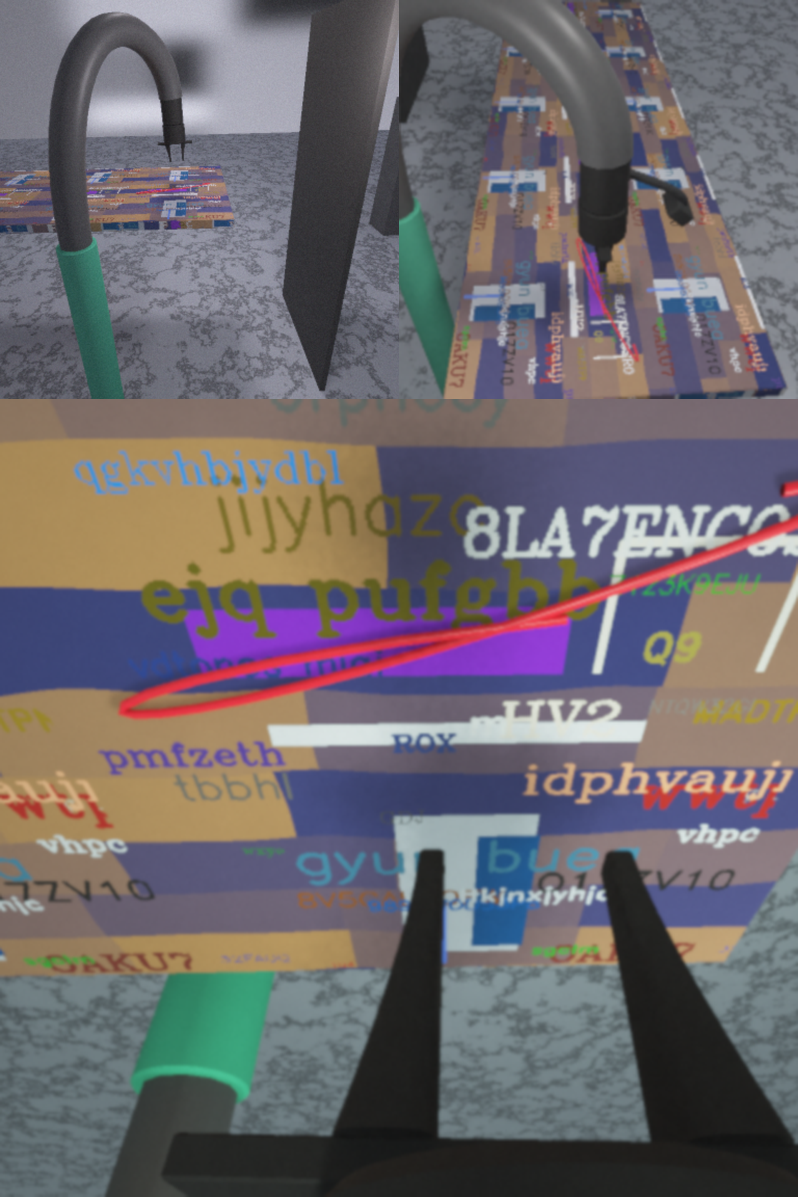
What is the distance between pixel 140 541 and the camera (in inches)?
7.33

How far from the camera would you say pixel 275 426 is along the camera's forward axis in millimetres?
162

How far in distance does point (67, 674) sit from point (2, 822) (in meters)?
0.102

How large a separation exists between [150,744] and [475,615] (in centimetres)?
14.4

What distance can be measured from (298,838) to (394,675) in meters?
0.105

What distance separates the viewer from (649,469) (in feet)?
0.532

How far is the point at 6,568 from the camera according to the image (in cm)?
19.5

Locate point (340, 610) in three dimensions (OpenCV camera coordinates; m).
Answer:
(-0.020, -0.065, 0.198)

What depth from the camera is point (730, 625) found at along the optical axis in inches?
7.63

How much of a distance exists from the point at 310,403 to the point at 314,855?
7.52 inches

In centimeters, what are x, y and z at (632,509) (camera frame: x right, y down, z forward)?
(7.2, -8.9, 17.0)

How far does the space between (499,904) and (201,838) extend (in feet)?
0.522

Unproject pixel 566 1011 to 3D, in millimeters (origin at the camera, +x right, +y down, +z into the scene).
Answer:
(587, 749, 1939)

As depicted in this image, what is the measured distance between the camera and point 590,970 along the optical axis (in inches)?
68.54

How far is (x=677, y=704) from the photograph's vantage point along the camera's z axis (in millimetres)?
218

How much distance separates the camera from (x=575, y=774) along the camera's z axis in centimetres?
24.6

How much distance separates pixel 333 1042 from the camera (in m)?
2.145
